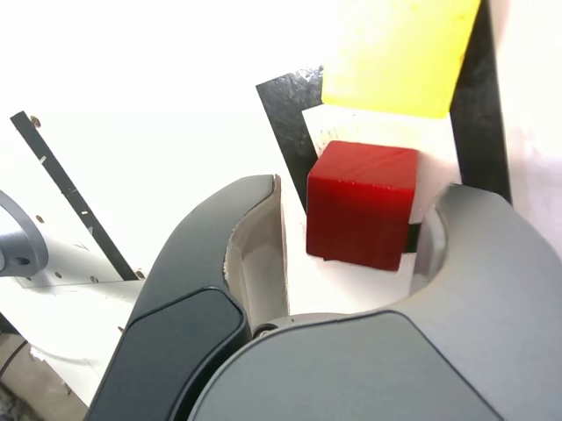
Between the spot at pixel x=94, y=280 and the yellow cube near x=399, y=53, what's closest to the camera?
the yellow cube near x=399, y=53
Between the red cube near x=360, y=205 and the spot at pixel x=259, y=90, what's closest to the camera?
the red cube near x=360, y=205
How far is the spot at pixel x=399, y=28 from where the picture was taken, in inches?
4 in
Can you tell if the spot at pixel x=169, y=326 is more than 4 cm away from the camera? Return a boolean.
true
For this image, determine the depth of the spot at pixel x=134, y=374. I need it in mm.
60 mm
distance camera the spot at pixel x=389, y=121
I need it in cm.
15 cm
